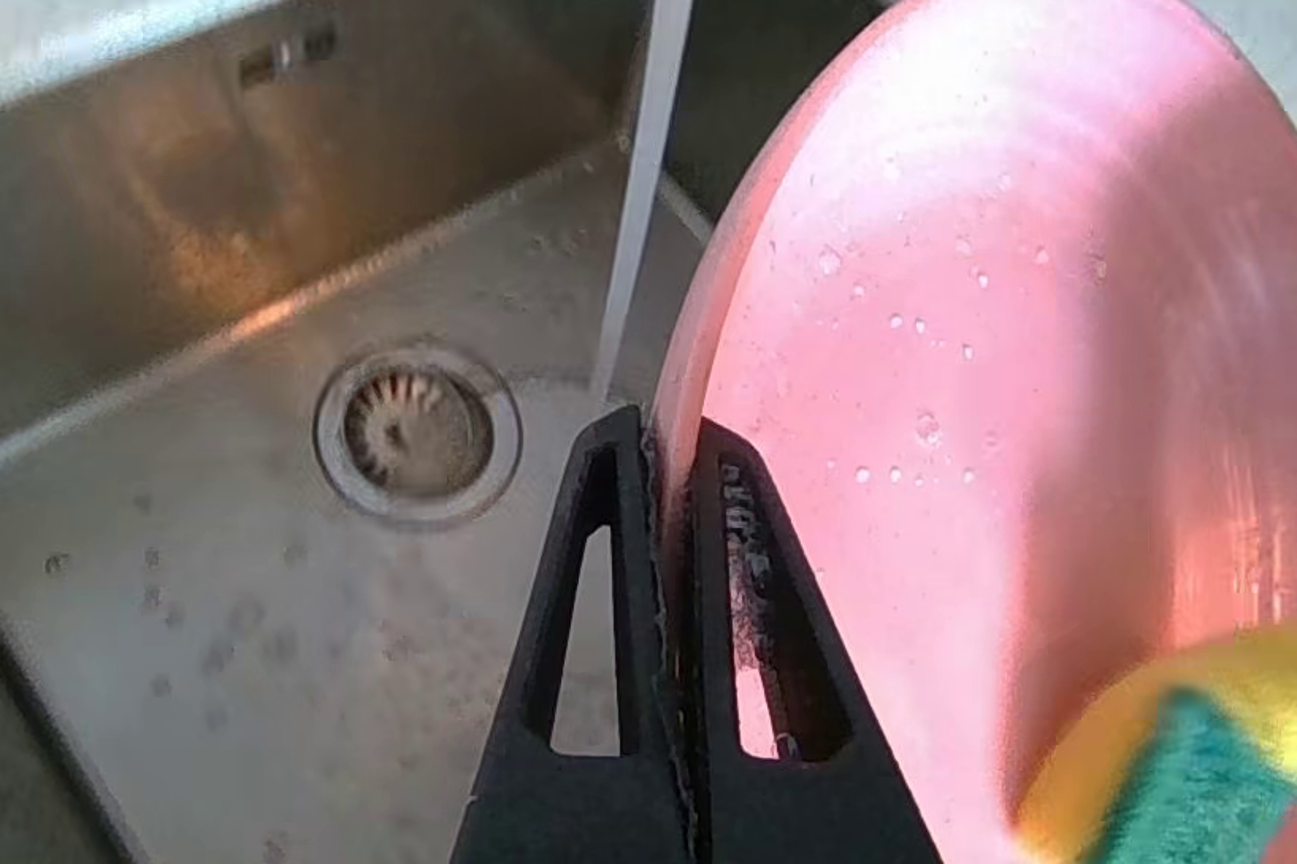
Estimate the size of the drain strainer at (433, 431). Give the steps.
Physical span ≈ 11.6 cm
Endpoints: (319, 460), (516, 411)
Apparent span = √((516 − 319)² + (460 − 411)²) = 203 px
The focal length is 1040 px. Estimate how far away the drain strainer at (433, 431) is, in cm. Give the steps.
Distance from the camera = focal length × physical span / apparent span = 1040 × 11.6 / 203 = 59.4 cm
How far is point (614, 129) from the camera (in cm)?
67.7
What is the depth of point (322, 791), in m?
0.51
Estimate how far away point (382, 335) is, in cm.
61.5
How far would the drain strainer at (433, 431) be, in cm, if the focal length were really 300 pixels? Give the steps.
Distance from the camera = focal length × physical span / apparent span = 300 × 11.6 / 203 = 17.1 cm
